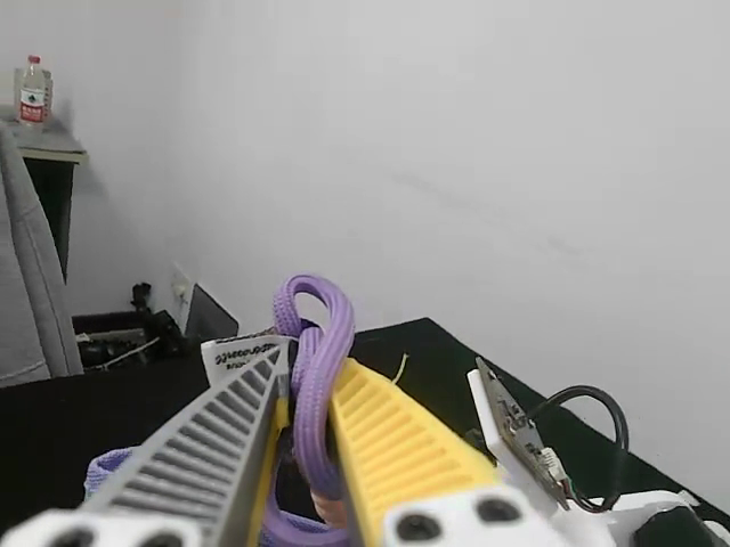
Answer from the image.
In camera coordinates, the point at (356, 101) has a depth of 999 mm.
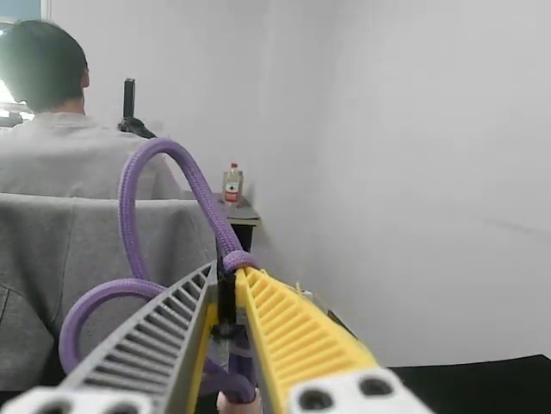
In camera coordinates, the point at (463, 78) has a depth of 912 mm.
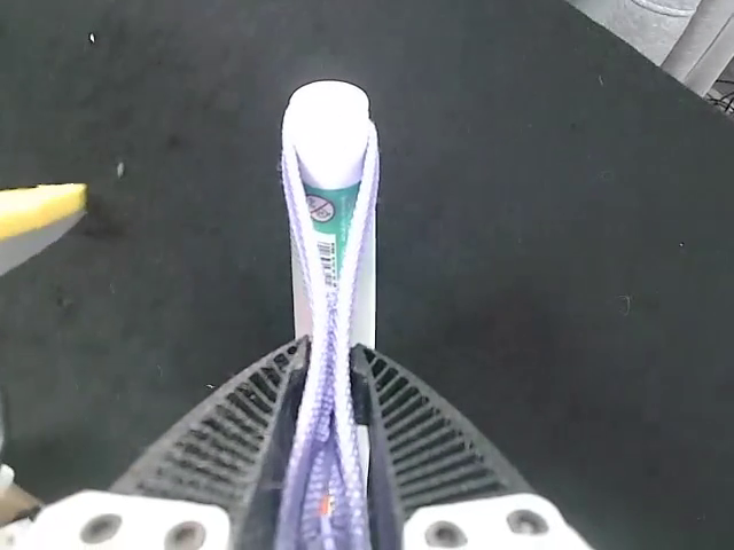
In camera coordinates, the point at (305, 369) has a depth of 123 mm.
